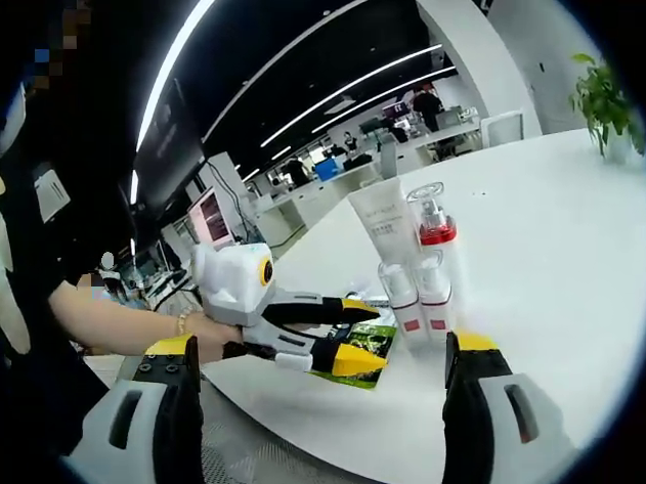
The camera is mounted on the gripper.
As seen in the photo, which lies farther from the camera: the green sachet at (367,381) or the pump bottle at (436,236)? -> The green sachet.
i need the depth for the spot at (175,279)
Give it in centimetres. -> 77.7cm.
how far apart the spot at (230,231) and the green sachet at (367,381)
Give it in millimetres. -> 685mm.
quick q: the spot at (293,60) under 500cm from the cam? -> Yes.
